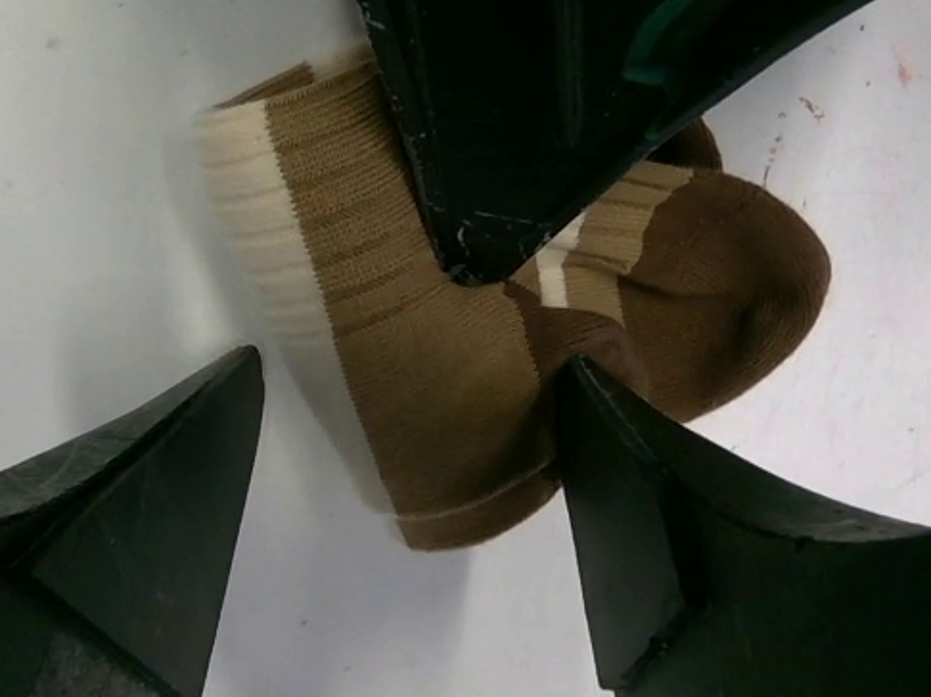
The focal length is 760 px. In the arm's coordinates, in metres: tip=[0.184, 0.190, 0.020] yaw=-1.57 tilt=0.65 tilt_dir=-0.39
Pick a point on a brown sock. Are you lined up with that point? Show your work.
Brown sock: pixel (426, 372)
Spot straight below the gripper: (404, 367)
Error right in the image: about 0.000 m
Error up in the image: about 0.005 m
Image right, in the arm's axes = (cos(yaw), sin(yaw)) = (cos(-1.57), sin(-1.57)) = (0.001, -1.000)
Image up, in the arm's axes = (-sin(yaw), cos(yaw)) = (1.000, 0.001)
Move = error right * image right + error up * image up = 0.000 * (0.001, -1.000) + 0.005 * (1.000, 0.001) = (0.005, 0.000) m
New position = tip + move = (0.184, 0.190) + (0.005, 0.000) = (0.189, 0.190) m
Length of the move = sqrt(0.005^2 + 0.000^2) = 0.005 m
Lined up (within 0.02 m)? 0.005 < 0.02, so yes
